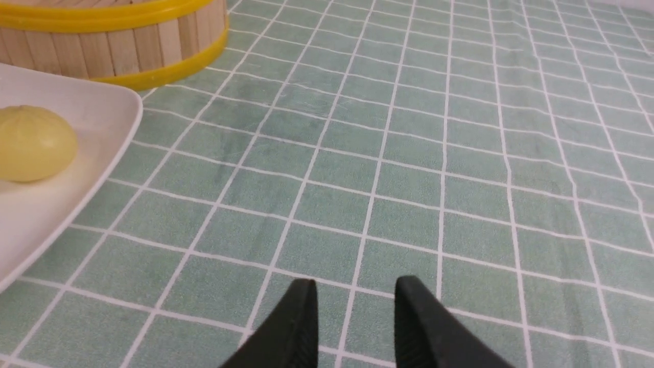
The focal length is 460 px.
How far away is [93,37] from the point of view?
1.113 feet

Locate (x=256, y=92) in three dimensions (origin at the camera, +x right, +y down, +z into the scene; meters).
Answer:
(-0.069, -0.086, 0.397)

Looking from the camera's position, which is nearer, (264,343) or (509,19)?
(264,343)

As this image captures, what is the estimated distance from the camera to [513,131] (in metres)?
0.40

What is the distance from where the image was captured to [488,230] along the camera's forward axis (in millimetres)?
306

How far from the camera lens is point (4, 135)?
259 mm

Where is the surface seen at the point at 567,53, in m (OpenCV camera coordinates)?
(0.258, -0.156, 0.523)

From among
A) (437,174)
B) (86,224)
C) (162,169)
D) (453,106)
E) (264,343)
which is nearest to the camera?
(264,343)

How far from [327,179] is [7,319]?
19.6cm

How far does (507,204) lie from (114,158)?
260 mm

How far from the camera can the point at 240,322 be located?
0.778ft

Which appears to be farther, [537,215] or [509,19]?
[509,19]

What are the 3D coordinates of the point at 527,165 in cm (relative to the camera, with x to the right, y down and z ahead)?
(14.8, -2.1, 36.3)

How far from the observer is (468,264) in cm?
28.3

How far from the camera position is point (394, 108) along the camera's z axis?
0.40m

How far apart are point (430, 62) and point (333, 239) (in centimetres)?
26.8

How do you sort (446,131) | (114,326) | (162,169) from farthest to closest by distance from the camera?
(446,131), (162,169), (114,326)

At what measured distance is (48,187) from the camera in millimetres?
282

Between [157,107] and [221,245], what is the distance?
15.3cm

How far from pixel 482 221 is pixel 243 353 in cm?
25.7

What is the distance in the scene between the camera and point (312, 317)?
10.3 centimetres

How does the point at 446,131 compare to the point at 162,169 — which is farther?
the point at 446,131

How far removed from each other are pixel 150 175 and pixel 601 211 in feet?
1.03
